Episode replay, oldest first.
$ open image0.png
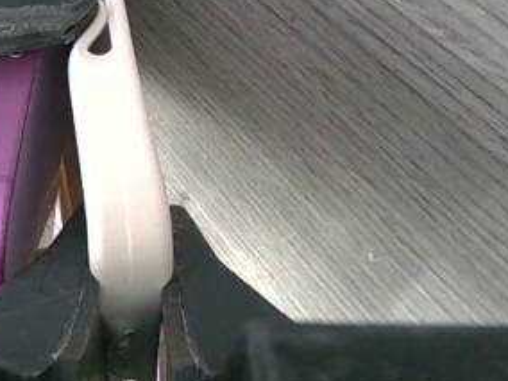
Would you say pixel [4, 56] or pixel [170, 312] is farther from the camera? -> pixel [4, 56]
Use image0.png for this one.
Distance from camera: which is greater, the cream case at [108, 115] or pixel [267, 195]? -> pixel [267, 195]
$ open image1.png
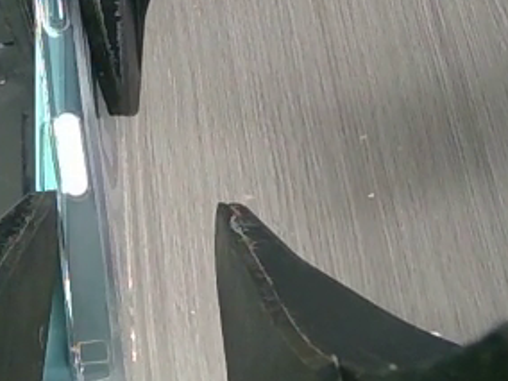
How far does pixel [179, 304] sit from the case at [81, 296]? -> 11.1 inches
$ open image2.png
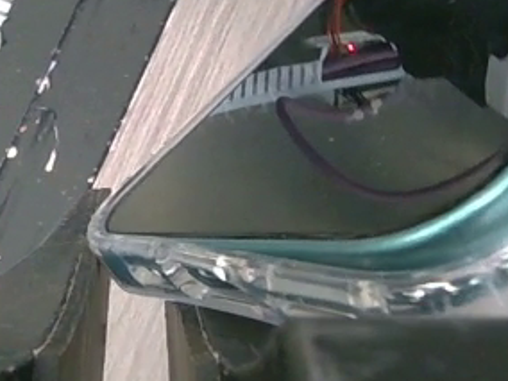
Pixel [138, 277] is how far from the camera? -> 4.4 inches
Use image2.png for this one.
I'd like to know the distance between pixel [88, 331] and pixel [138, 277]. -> 0.9 inches
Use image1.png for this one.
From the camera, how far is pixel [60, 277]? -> 5.9 inches
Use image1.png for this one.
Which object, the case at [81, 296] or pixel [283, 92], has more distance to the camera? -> pixel [283, 92]
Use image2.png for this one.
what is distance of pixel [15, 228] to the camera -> 17.4 inches
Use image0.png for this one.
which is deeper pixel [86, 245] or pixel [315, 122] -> pixel [315, 122]
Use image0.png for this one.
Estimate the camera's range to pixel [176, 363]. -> 2.7 inches
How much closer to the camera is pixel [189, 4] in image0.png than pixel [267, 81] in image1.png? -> 10.1 inches
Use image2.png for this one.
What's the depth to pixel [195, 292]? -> 3.8 inches
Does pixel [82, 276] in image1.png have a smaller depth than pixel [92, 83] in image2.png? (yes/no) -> yes
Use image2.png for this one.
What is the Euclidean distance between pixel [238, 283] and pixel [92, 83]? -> 14.9 inches
